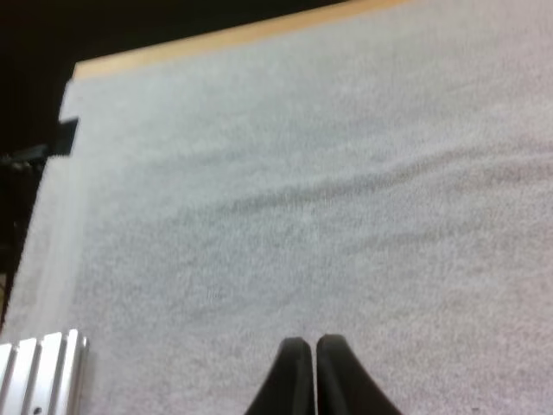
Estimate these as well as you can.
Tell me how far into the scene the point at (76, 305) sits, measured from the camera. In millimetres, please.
409 mm, roughly.
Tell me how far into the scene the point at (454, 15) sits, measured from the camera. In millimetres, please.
646 mm, roughly.
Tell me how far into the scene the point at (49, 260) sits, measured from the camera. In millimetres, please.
449 mm, roughly.
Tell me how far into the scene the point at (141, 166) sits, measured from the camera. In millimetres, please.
523 mm, roughly.
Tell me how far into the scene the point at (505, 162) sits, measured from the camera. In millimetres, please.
455 mm, roughly.
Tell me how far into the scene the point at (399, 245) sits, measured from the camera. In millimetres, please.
407 mm, roughly.
